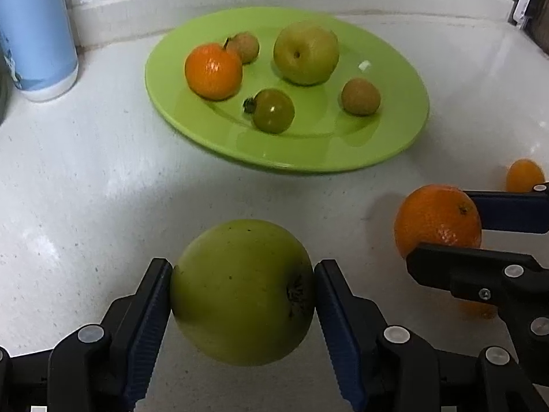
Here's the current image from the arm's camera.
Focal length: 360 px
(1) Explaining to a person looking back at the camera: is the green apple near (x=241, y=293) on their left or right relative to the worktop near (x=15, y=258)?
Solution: left
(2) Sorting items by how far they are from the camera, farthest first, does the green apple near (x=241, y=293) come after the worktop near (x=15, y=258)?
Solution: yes
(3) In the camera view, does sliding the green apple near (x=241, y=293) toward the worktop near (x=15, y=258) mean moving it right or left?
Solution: left
